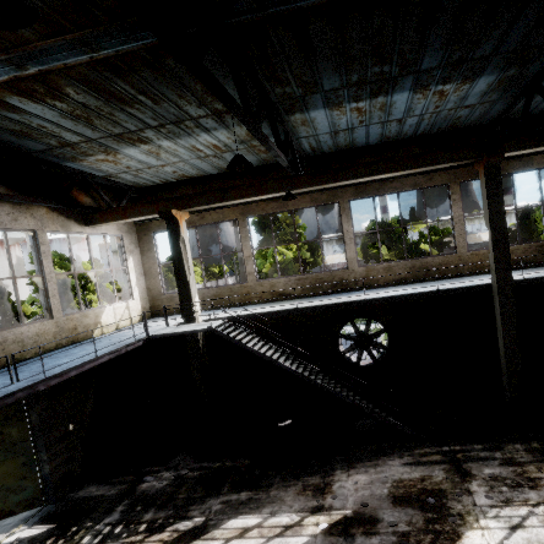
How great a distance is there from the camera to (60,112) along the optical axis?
30.4 ft

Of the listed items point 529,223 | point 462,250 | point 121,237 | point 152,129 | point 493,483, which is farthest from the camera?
point 529,223

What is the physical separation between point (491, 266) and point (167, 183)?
12.6 meters

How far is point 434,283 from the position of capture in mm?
13660

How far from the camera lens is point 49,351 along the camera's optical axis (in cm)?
1185

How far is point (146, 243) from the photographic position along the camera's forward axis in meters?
17.0

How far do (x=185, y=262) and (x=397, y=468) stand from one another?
8.90 metres

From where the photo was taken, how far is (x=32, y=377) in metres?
8.64

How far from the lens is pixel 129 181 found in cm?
1578

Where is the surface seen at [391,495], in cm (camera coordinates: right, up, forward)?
(276, -515, 868)

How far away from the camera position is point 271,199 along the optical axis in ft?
50.9

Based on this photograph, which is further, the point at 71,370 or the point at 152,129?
the point at 152,129

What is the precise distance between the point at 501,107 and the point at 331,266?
81.9 feet

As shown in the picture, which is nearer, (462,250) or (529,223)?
(462,250)

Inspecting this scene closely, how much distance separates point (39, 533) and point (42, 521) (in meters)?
0.57

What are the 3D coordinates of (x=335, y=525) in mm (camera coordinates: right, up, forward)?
(1358, -5377, 8111)

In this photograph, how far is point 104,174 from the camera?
1443cm

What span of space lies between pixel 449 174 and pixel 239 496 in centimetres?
1253

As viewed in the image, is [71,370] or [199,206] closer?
[71,370]

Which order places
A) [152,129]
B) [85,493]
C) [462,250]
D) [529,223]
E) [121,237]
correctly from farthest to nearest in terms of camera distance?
[529,223] > [121,237] > [462,250] > [85,493] > [152,129]

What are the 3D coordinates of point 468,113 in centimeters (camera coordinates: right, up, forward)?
(643, 517, 1234)

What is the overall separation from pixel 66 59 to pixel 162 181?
9148 millimetres

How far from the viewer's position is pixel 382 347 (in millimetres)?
14945
